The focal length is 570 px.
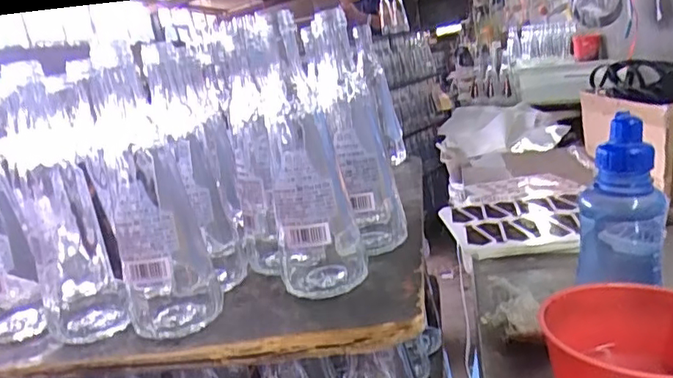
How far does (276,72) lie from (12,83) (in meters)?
0.281

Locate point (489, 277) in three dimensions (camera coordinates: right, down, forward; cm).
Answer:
(24.5, 14.2, 91.1)

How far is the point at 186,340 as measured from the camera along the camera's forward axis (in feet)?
1.315

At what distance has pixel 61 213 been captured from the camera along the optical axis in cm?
46.8

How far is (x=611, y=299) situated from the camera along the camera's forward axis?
0.609 metres

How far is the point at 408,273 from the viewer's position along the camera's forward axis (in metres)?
0.455

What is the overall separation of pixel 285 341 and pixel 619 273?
18.13 inches

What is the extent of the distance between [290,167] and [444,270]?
236.7 centimetres

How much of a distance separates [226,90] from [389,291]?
23.9cm

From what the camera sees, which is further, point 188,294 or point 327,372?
point 327,372

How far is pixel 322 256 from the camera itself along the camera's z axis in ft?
1.506

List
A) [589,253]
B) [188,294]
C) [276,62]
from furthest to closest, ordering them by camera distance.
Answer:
[589,253], [188,294], [276,62]

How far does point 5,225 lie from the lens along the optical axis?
1.573 ft

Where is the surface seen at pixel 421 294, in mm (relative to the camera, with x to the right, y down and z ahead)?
(62, 77, 414)

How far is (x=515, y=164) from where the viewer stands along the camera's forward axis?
186.9 centimetres

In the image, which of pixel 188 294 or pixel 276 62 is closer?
pixel 276 62

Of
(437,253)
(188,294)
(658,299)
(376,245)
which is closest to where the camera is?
(188,294)

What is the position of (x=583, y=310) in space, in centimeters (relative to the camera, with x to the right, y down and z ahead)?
(26.6, 13.2, 61.1)

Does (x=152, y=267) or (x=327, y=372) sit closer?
(x=152, y=267)

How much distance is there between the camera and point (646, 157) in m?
0.625

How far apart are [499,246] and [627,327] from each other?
335 mm

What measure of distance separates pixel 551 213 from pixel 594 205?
1.462ft

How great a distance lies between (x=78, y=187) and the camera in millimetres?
435
